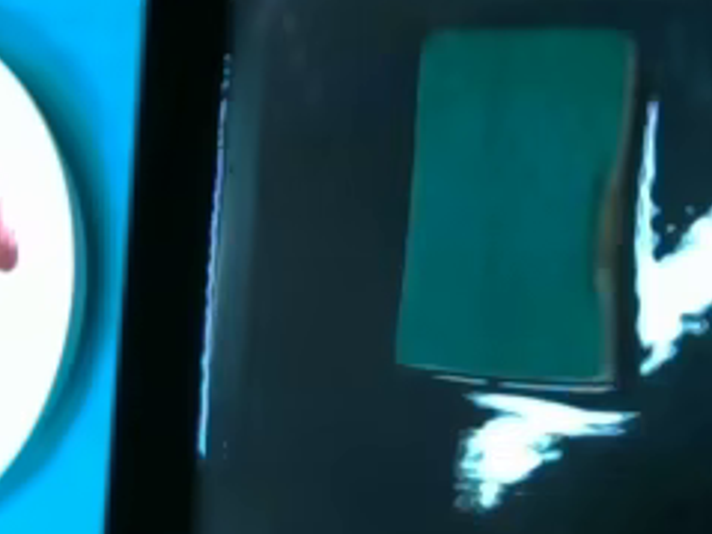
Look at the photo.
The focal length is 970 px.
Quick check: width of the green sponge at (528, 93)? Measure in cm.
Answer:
About 5.6 cm, judging by the image.
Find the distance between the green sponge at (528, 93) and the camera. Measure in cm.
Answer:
Roughly 25.8 cm from the viewpoint.
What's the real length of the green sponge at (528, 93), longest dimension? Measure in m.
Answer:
Looks like 0.093 m.
